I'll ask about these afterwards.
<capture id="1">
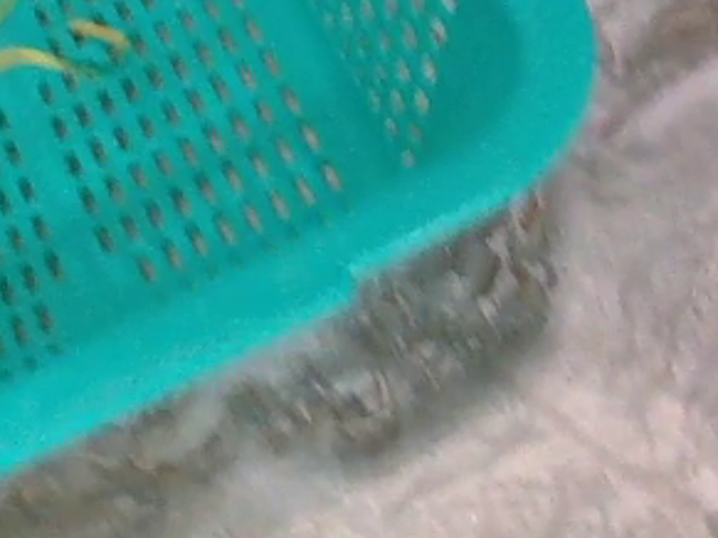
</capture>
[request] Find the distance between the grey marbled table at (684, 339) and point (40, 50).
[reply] That's roughly 222 mm.
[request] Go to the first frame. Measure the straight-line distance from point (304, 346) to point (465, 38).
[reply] approx 108 mm
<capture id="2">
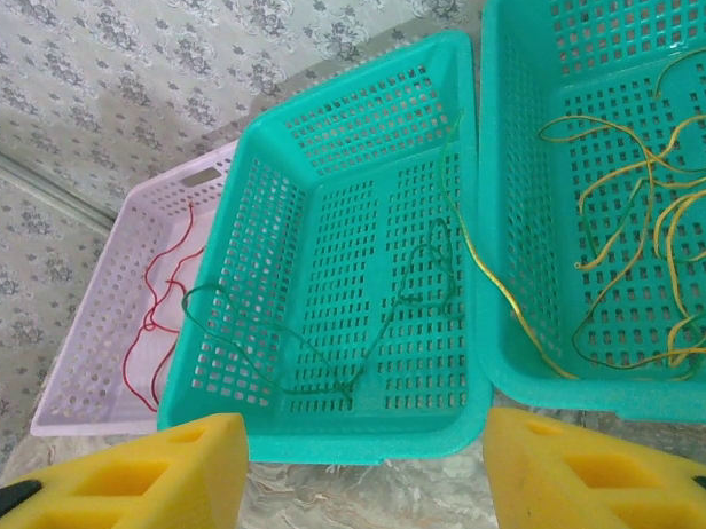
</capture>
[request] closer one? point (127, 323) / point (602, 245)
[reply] Point (602, 245) sits closer.
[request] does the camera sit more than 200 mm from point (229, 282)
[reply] Yep
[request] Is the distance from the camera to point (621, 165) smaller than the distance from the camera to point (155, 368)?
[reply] Yep
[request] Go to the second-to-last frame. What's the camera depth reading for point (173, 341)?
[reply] Around 175 mm.
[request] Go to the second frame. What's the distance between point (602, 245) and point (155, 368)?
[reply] Looks like 501 mm.
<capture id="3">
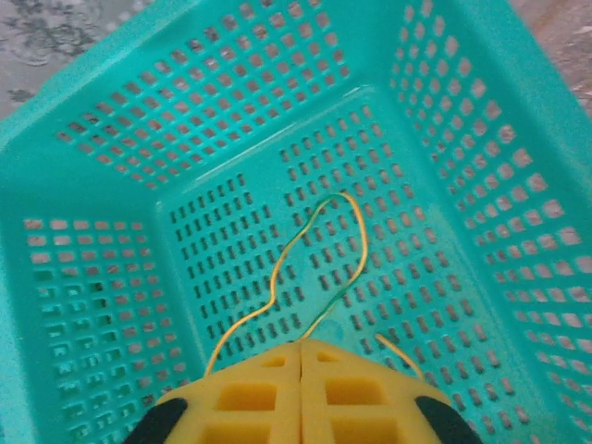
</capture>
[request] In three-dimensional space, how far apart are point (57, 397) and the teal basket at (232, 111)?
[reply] It's about 183 mm.
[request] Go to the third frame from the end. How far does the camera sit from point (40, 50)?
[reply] 323 mm from the camera.
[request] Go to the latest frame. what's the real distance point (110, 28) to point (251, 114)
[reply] Just about 103 mm.
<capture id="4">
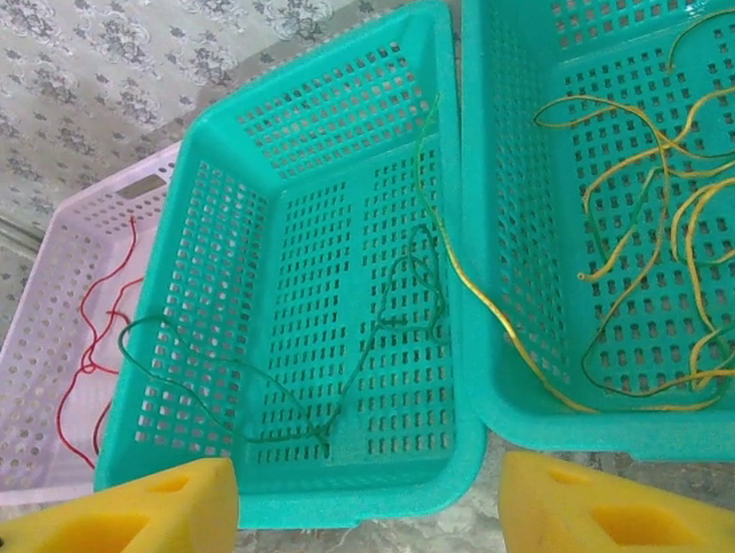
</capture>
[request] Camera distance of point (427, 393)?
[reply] That's 354 mm.
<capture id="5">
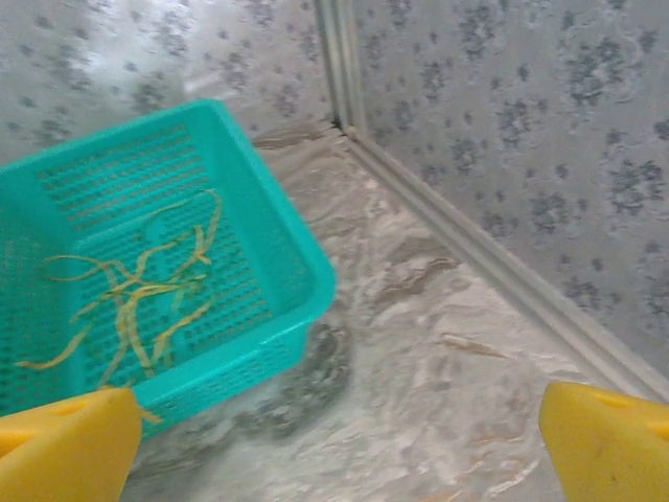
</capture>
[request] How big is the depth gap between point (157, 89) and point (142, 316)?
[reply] Approximately 105 mm.
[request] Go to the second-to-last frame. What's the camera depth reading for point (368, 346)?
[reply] Roughly 382 mm.
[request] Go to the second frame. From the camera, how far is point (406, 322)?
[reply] It's roughly 390 mm from the lens.
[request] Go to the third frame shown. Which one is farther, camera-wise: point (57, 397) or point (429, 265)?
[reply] Point (429, 265) sits farther back.
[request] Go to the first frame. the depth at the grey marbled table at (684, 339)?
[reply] 269 mm or so.
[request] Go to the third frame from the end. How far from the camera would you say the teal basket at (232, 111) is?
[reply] 229 mm.
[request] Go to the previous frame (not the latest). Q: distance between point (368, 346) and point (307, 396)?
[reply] Straight line: 66 mm.
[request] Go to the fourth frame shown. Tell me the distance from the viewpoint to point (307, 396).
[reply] Looks like 402 mm.
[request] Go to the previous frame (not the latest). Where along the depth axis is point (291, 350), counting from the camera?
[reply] That's 432 mm.
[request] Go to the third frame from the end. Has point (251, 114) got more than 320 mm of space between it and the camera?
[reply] Nope
